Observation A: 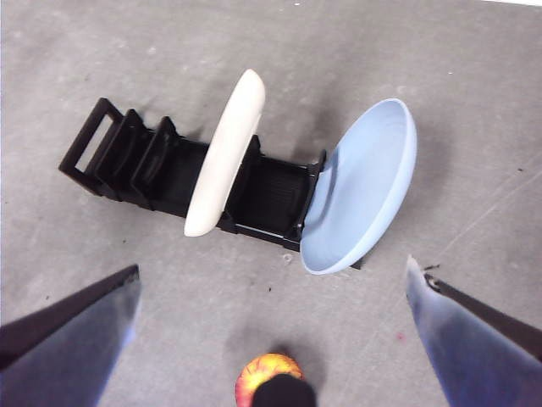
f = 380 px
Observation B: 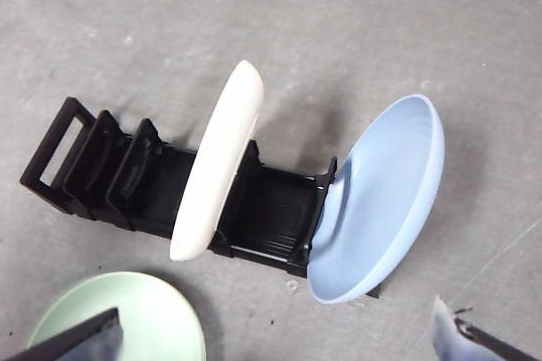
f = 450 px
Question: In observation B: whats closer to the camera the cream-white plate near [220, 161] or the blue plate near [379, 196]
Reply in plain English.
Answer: Comparing how far the cream-white plate near [220, 161] and the blue plate near [379, 196] are from the camera, the nearer is the cream-white plate.

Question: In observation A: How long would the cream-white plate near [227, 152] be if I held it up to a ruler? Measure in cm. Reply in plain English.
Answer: Measured along its longest side, the cream-white plate near [227, 152] is about 18 centimetres.

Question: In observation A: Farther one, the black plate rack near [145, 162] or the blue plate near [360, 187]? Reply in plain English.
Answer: For the black plate rack near [145, 162] versus the blue plate near [360, 187], the deeper object is the black plate rack.

